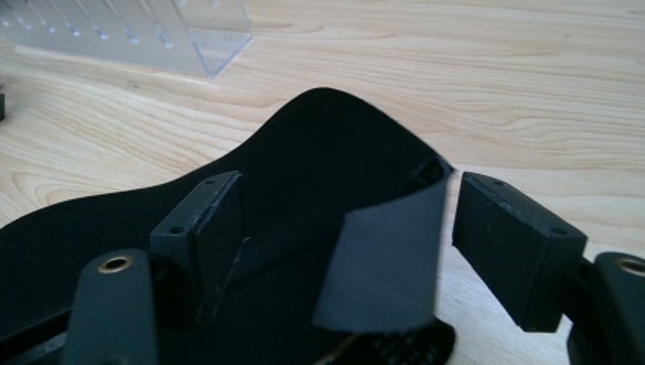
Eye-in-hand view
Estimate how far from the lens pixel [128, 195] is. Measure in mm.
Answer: 199 millimetres
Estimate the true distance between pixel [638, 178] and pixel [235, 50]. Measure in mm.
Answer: 285 millimetres
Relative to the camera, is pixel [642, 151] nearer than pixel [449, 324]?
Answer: No
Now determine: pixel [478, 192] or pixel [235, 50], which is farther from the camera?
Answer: Pixel [235, 50]
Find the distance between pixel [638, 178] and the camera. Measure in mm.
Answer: 160 millimetres
